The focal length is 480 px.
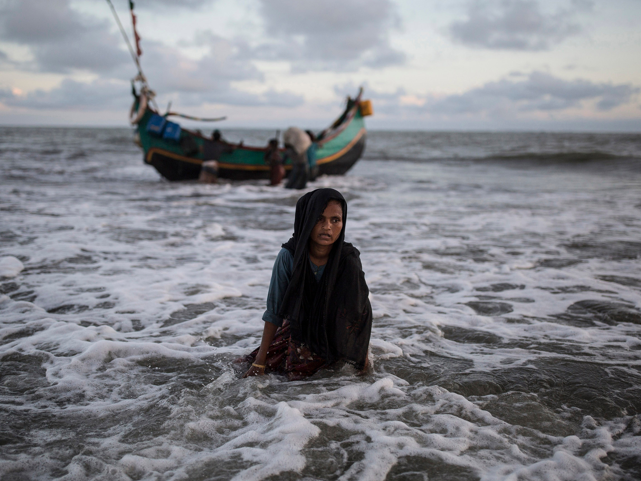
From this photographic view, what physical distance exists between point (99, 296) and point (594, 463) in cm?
398

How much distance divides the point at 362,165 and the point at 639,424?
877 inches

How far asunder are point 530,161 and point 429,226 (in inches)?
782

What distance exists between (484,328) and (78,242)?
5281 millimetres

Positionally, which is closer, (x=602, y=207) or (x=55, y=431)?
(x=55, y=431)

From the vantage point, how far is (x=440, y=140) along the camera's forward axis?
58063mm

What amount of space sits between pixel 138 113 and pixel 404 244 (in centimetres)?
1001

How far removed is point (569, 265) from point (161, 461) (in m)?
5.10

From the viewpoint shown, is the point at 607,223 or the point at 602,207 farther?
the point at 602,207

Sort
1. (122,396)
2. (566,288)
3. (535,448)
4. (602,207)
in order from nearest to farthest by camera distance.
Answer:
(535,448) → (122,396) → (566,288) → (602,207)

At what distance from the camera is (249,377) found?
2.79 meters

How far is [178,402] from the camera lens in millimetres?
2566

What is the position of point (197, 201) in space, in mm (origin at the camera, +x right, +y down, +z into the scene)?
(-2851, -909, 11114)

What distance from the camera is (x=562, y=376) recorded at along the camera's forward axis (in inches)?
116

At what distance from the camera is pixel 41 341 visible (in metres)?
3.35

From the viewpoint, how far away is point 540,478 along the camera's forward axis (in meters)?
1.99

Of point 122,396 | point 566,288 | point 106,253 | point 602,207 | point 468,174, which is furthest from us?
point 468,174

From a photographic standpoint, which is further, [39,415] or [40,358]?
[40,358]

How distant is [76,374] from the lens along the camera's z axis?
9.49 feet

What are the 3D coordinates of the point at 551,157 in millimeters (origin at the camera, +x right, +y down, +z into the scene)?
(12145, -4377, 25360)

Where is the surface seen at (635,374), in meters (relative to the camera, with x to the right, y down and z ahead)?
(1.94, 0.83, 2.97)

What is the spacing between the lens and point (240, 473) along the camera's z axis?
2000 millimetres

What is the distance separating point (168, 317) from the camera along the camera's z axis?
395 cm
